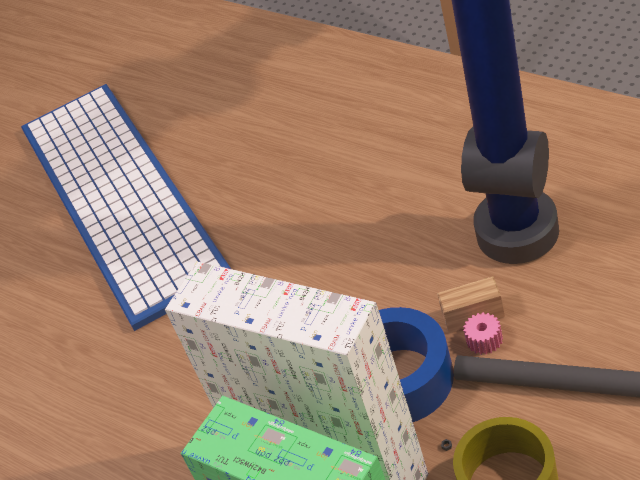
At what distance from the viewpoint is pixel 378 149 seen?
1571mm

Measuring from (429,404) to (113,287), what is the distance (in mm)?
423

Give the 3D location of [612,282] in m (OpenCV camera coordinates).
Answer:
(0.307, 0.045, 1.350)

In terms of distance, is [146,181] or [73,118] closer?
[146,181]

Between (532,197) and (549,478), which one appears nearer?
(549,478)

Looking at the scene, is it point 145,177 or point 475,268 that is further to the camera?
point 145,177

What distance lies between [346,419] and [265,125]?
0.628 meters

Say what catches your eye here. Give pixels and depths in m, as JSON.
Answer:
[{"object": "block", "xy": [470, 302], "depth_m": 1.327}, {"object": "box", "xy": [299, 360], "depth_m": 1.066}]

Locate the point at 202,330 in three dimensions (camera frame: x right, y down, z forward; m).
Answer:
(-0.101, 0.078, 1.103)

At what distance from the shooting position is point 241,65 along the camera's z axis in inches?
68.76

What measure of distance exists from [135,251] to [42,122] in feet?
1.032

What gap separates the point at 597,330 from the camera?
1312 mm

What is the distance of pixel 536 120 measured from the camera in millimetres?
1542

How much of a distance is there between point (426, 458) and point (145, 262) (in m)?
0.438

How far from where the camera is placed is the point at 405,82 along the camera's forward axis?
1.645 meters

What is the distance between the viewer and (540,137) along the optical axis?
4.318 feet

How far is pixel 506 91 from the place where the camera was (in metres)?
1.248

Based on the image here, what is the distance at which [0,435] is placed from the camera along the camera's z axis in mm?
1399
